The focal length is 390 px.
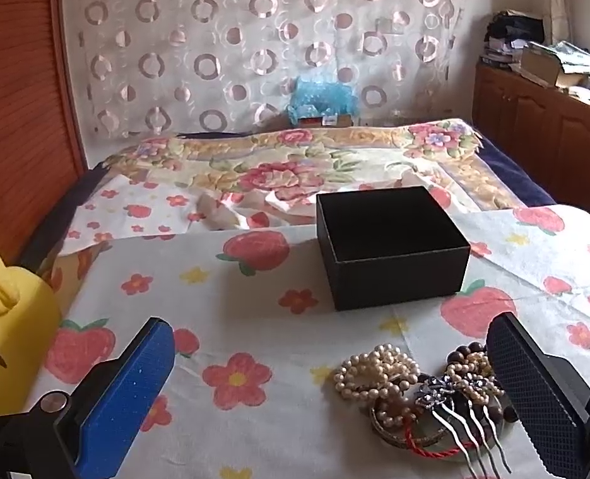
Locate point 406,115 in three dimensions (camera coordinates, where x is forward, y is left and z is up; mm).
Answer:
(2117, -643, 723)

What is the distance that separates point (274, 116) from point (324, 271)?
1.900 metres

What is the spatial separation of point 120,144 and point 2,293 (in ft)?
6.216

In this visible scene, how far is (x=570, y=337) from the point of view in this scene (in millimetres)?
285

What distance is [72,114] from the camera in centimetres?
114.1

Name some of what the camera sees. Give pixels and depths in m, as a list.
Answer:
- black box (392,245): 0.434 m

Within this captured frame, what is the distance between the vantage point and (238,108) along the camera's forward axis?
2088mm

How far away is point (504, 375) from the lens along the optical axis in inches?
3.65

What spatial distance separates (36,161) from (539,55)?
2.119 m

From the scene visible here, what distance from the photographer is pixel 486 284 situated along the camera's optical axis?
36.2 centimetres

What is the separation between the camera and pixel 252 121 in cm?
214.1

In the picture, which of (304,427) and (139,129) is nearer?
(304,427)

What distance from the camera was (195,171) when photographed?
4.192 feet

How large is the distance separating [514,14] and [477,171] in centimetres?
130.2

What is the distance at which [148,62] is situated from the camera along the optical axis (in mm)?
1884

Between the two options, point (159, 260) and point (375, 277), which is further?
point (159, 260)

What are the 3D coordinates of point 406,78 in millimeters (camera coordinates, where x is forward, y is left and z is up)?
(2034, -635, 925)

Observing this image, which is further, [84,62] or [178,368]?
[84,62]
